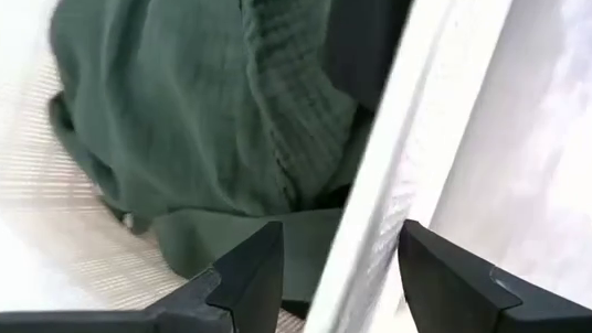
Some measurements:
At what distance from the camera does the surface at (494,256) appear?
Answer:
22.8 centimeters
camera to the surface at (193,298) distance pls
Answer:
6.2 centimeters
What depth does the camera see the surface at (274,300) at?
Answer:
8.9 centimeters
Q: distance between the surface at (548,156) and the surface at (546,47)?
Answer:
7.3 centimeters
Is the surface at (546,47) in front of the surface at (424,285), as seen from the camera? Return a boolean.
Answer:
false
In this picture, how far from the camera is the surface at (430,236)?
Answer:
9.1 centimeters
